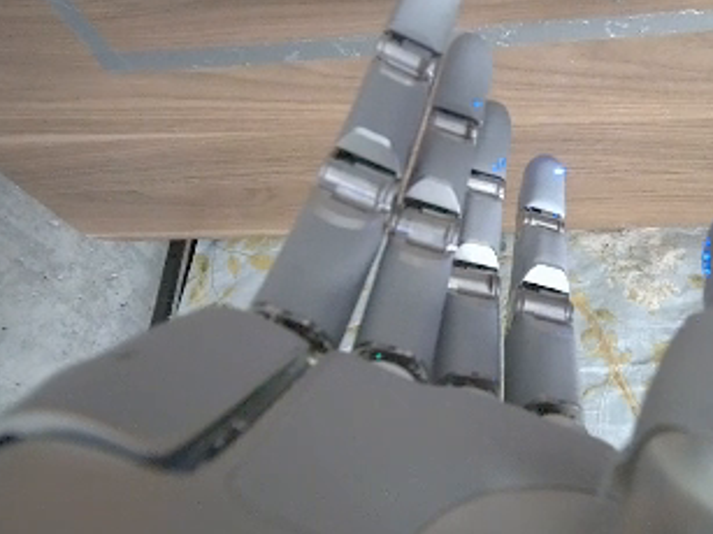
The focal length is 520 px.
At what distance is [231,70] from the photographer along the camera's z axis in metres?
0.495

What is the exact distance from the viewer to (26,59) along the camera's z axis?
0.540 meters

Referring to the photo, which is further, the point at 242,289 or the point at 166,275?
the point at 166,275

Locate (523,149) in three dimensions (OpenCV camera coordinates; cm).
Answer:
(16.6, -10.9, 49.2)

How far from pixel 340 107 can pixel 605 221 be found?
314mm

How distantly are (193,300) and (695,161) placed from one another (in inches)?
24.44

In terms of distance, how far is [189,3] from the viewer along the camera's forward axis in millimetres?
449

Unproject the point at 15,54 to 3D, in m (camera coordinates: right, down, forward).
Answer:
(-0.270, -0.165, 0.539)

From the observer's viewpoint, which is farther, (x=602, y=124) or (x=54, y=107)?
(x=54, y=107)

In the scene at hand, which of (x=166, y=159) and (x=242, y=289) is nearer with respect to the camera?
(x=166, y=159)

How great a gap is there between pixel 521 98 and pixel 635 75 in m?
0.100

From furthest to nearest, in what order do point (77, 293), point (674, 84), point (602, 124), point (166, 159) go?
point (77, 293), point (166, 159), point (602, 124), point (674, 84)

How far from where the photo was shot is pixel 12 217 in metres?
0.715

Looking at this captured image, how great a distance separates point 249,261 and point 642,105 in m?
0.508

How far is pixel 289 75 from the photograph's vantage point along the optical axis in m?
0.484

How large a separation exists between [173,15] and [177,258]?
1.292 feet

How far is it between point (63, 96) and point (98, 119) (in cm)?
3.0

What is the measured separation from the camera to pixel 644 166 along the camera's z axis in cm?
46.7

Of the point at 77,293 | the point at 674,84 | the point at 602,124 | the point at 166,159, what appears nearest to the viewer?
the point at 674,84

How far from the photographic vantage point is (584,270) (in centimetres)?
53.9

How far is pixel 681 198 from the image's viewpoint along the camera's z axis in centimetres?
49.2

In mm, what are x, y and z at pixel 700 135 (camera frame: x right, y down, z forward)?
(322, -117, 421)

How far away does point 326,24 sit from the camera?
432 millimetres
